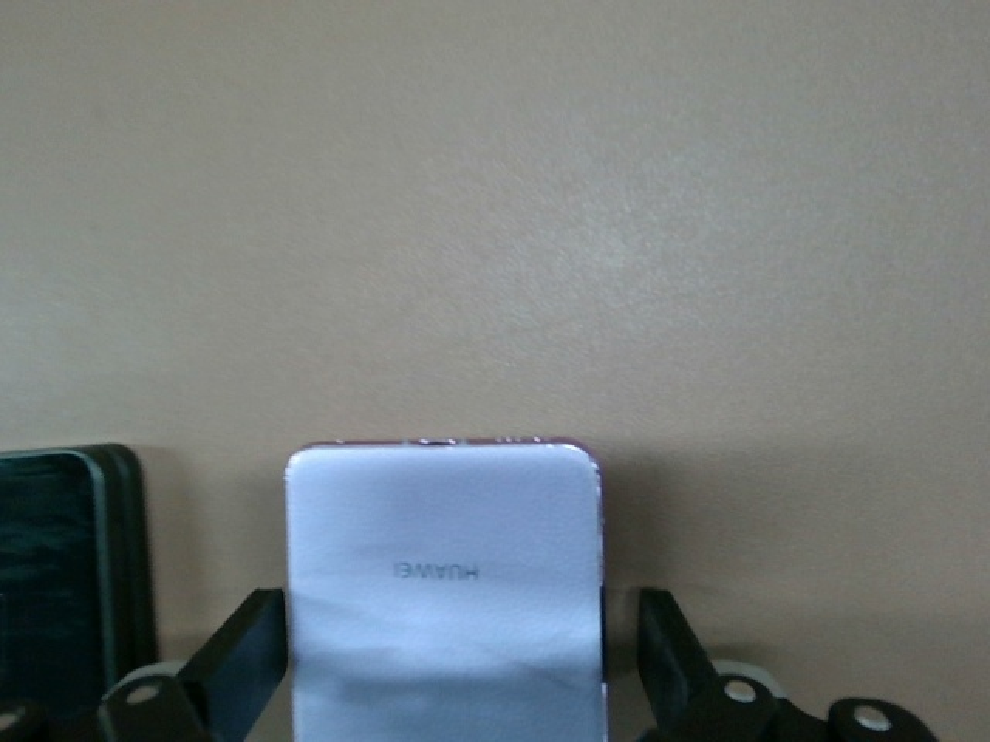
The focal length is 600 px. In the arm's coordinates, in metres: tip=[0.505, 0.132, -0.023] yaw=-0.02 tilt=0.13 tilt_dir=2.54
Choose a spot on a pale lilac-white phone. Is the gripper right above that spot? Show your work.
Pale lilac-white phone: pixel (441, 535)
Where the gripper would land: (462, 604)
Error right in the image ≈ 0.000 m
Error up in the image ≈ 0.027 m
Image right, in the arm's axes = (cos(yaw), sin(yaw)) = (cos(-0.02), sin(-0.02)) = (1.000, -0.020)
Image up, in the arm's axes = (-sin(yaw), cos(yaw)) = (0.020, 1.000)
Move = error right × image right + error up × image up = 0.000 × (1.000, -0.020) + 0.027 × (0.020, 1.000) = (0.001, 0.027) m
Goal = tip + move = (0.505, 0.132) + (0.001, 0.027) = (0.506, 0.159) m
Length of the move = √(0.001² + 0.027²) = 0.027 m
Lined up (within 0.02 m)? 0.027 ≥ 0.02, so no
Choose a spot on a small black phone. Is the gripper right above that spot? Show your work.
Small black phone: pixel (64, 571)
Where the gripper would land: (462, 604)
Error right in the image ≈ -0.095 m
Error up in the image ≈ 0.017 m
Image right, in the arm's axes = (cos(yaw), sin(yaw)) = (cos(-0.02), sin(-0.02)) = (1.000, -0.020)
Image up, in the arm's axes = (-sin(yaw), cos(yaw)) = (0.020, 1.000)
Move = error right × image right + error up × image up = -0.095 × (1.000, -0.020) + 0.017 × (0.020, 1.000) = (-0.095, 0.019) m
Goal = tip + move = (0.505, 0.132) + (-0.095, 0.019) = (0.410, 0.151) m
Length of the move = √((-0.095)² + 0.019²) = 0.097 m
Lined up (within 0.02 m)? 0.097 ≥ 0.02, so no
